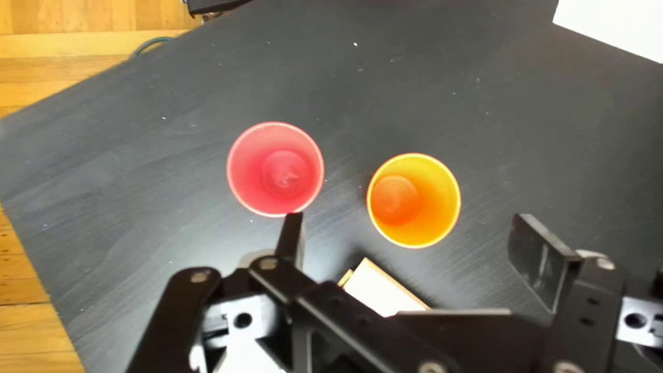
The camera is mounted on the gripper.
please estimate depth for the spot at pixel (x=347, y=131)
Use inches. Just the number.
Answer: 15.5
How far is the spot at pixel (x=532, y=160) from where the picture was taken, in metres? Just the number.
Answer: 0.404
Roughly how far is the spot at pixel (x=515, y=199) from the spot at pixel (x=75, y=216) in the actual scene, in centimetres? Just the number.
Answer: 45.0
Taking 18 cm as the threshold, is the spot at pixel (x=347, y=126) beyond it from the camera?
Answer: yes
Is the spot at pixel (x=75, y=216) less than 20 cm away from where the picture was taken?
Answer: no
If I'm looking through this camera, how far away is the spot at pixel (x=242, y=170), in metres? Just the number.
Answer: 0.332
